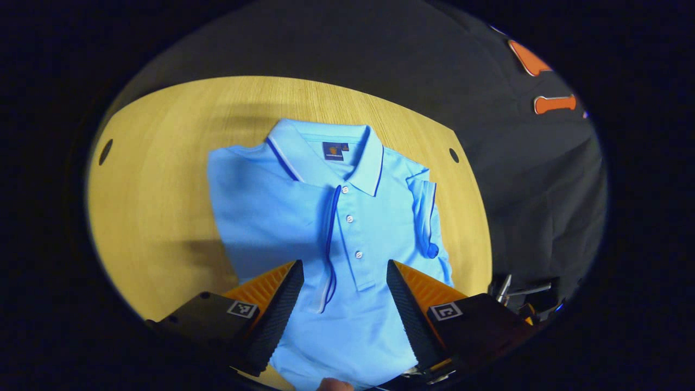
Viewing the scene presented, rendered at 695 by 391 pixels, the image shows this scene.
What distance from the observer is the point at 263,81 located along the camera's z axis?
201mm

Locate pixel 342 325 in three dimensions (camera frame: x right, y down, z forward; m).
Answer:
(-0.007, 0.171, 0.157)

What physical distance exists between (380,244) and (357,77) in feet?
1.061

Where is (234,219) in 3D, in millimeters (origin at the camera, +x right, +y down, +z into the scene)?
(-109, 21, 142)

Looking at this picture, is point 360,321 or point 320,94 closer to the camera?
point 360,321

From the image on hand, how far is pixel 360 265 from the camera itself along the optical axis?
19.2 centimetres

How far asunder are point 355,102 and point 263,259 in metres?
0.324

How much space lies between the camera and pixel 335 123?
0.808ft

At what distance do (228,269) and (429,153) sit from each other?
0.430m

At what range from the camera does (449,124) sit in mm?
446

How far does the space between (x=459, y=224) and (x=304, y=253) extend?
13.62 inches

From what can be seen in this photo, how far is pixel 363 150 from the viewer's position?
0.235 metres

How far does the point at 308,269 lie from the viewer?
0.531 feet

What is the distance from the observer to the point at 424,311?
66 mm

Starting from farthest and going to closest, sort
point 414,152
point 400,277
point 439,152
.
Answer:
1. point 439,152
2. point 414,152
3. point 400,277

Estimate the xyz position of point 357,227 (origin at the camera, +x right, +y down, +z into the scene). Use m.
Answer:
(0.012, 0.037, 0.205)

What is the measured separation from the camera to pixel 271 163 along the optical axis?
0.575 feet

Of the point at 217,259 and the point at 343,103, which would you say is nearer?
the point at 217,259

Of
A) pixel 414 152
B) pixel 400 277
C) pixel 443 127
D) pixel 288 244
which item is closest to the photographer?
pixel 400 277

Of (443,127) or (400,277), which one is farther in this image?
(443,127)

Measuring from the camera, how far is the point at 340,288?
0.561 ft

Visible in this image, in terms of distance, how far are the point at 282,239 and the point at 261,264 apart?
37mm

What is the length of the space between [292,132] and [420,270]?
28.9 centimetres
